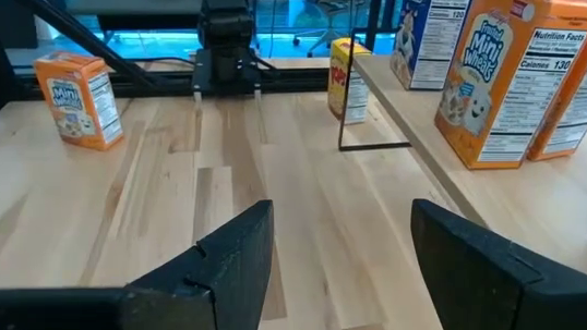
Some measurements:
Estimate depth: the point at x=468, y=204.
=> 23.1 centimetres
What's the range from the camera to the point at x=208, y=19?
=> 57.0 centimetres
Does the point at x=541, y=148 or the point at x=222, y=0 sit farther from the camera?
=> the point at x=222, y=0
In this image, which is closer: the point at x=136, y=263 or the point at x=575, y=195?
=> the point at x=575, y=195
